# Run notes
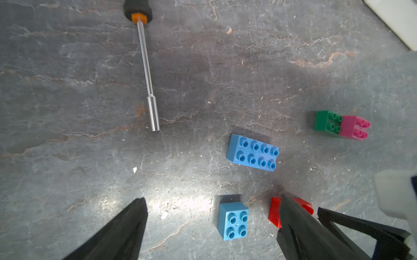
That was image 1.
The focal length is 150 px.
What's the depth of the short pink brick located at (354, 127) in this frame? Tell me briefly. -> Roughly 22.2 cm from the viewpoint.
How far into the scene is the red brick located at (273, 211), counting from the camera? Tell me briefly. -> About 21.1 cm from the camera.
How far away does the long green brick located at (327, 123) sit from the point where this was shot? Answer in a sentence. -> The long green brick located at (327, 123) sits about 23.1 cm away.
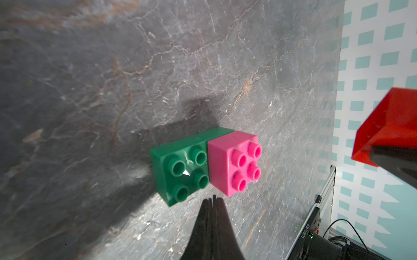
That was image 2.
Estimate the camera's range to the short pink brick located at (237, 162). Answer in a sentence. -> It's 8.7 cm away.
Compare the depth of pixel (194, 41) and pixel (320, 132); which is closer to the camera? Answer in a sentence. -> Pixel (194, 41) is in front.
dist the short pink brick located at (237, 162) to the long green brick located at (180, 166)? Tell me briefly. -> Roughly 3.4 cm.
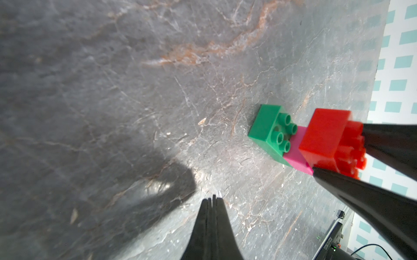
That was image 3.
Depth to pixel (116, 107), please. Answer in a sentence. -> The depth is 6.9 cm.
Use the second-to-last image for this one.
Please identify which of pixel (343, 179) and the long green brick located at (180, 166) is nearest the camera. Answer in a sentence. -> That would be the long green brick located at (180, 166).
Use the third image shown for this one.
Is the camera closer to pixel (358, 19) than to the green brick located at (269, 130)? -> No
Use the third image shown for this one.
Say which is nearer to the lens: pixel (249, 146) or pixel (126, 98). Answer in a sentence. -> It's pixel (126, 98).
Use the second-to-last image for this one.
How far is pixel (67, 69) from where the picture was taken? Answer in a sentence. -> It's roughly 6.7 cm from the lens.
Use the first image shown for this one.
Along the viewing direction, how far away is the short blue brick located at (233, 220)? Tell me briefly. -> Roughly 17.2 cm.
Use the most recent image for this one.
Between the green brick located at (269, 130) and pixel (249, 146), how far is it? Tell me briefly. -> About 2.4 cm.
